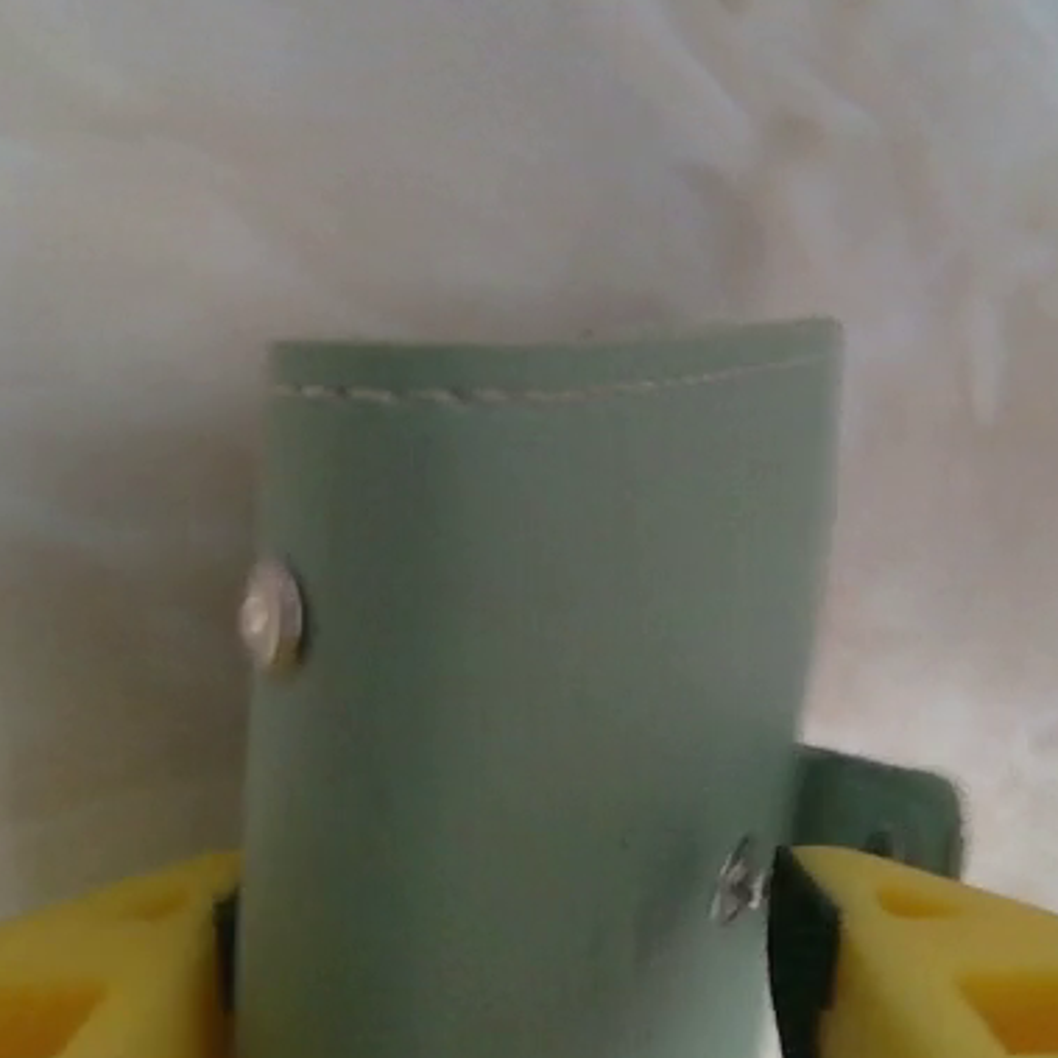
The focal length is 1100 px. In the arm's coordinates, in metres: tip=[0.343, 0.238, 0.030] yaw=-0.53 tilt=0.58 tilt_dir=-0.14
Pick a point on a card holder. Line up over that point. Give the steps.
Card holder: at (526, 699)
Going straight down, the gripper lands at: (532, 901)
Gap right in the picture ≈ -0.010 m
Gap up in the picture ≈ 0.027 m
Picture right, in the arm's axes = (cos(yaw), sin(yaw)) = (cos(-0.53), sin(-0.53)) = (0.863, -0.506)
Picture up, in the arm's axes = (-sin(yaw), cos(yaw)) = (0.506, 0.863)
Move = gap right × picture right + gap up × picture up = -0.010 × (0.863, -0.506) + 0.027 × (0.506, 0.863) = (0.005, 0.028) m
New position = tip + move = (0.343, 0.238) + (0.005, 0.028) = (0.348, 0.266) m
Distance to move = √(0.005² + 0.028²) = 0.028 m
Lined up before the move (within 0.02 m)? 0.028 ≥ 0.02, so no
